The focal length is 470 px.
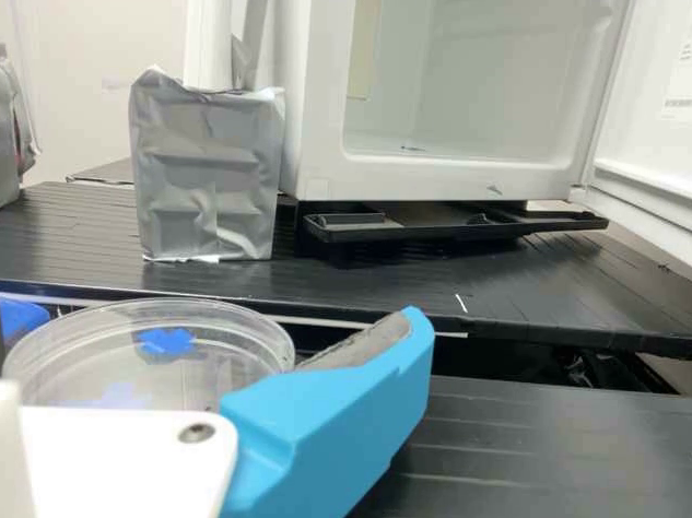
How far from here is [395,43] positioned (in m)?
0.643

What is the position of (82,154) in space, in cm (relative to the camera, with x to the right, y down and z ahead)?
(-55.3, -22.0, 101.9)

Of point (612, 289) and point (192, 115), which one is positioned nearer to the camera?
point (192, 115)

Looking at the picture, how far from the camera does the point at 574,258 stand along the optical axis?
0.419 m

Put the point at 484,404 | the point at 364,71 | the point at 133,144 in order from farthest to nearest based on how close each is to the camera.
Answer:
the point at 364,71
the point at 133,144
the point at 484,404

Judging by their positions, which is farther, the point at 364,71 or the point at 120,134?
the point at 120,134

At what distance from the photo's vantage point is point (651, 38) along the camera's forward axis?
387mm

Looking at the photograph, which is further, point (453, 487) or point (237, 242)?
point (237, 242)

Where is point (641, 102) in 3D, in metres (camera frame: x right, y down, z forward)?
(0.240, -0.128, 0.391)

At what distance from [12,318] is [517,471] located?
0.817 feet

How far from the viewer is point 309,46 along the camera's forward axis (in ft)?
1.053

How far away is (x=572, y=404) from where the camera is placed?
19.6cm

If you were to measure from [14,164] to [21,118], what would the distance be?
56 millimetres

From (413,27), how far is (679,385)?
52.0 centimetres

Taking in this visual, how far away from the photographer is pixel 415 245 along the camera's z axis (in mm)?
412

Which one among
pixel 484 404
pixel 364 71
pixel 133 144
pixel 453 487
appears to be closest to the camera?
pixel 453 487

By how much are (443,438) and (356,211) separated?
0.256 m

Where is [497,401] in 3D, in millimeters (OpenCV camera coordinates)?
(61, 58, 193)

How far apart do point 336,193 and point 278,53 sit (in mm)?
113

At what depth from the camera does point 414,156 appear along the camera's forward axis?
39.9 centimetres

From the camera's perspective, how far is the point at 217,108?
12.06 inches

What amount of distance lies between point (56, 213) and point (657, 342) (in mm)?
457

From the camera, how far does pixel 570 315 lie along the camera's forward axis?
296mm
